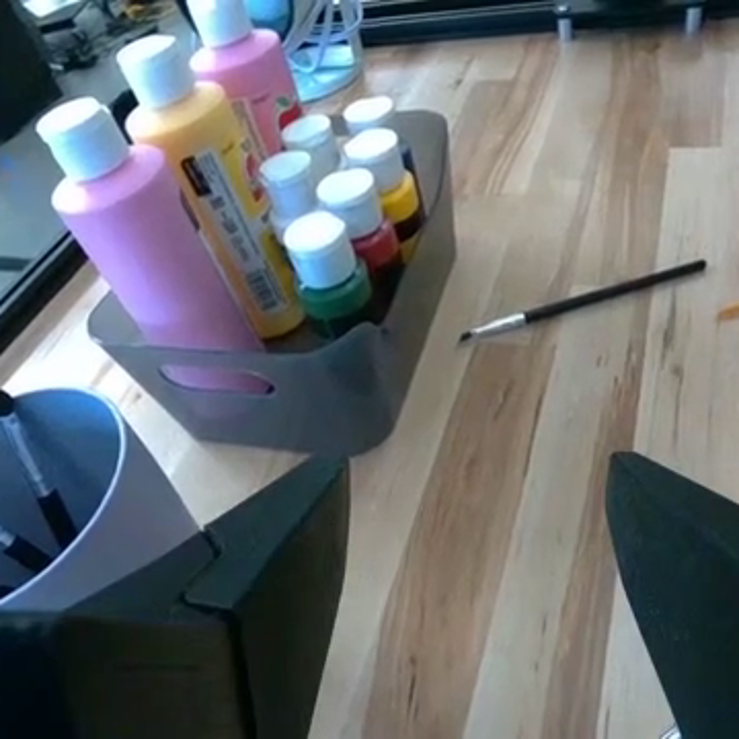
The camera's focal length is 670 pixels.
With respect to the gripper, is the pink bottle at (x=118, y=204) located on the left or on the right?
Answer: left
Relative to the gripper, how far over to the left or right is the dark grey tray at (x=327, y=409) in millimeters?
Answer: left: 51 mm
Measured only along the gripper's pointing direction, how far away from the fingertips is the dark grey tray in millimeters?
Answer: 178 mm
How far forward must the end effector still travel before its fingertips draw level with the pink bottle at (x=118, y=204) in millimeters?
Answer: 172 mm
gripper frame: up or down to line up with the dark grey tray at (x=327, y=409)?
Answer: down
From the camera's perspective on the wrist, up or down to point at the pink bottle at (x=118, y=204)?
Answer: up
